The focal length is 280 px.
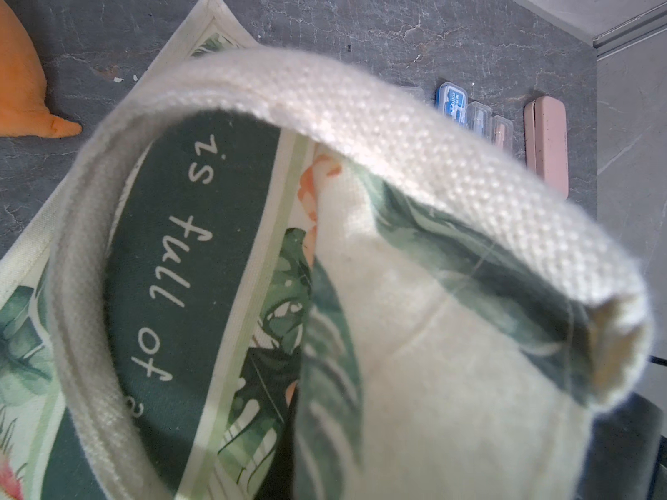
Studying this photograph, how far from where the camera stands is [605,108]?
0.626 meters

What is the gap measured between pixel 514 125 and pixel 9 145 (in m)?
0.643

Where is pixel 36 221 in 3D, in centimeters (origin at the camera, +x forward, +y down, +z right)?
(21.3, -2.2, -24.6)

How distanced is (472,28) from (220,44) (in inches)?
15.11

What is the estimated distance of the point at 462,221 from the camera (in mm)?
61

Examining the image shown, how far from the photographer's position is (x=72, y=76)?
0.221 metres

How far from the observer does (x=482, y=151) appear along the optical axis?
0.056 m

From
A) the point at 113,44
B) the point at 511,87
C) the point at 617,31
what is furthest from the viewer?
the point at 617,31

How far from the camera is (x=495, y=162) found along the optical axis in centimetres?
5.6

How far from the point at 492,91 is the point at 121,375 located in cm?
56.7

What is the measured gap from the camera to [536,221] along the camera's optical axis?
0.181ft

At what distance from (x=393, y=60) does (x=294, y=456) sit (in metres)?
0.422

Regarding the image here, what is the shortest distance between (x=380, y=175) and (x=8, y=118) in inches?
11.74

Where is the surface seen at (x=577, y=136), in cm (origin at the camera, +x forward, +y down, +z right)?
(57.8, -21.1, 47.8)

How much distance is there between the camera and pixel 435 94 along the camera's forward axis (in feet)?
1.325

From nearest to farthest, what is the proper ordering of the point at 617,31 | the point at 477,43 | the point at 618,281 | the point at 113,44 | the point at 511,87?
the point at 618,281, the point at 113,44, the point at 477,43, the point at 511,87, the point at 617,31

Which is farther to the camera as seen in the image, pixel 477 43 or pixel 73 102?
pixel 477 43

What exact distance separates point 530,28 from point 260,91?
26.12 inches

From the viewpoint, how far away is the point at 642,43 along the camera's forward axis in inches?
22.79

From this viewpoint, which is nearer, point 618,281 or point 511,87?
point 618,281

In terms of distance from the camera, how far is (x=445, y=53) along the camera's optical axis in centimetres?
41.2

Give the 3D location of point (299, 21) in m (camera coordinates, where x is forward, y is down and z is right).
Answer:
(0.310, -0.246, -0.040)

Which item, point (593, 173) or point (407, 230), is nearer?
point (407, 230)
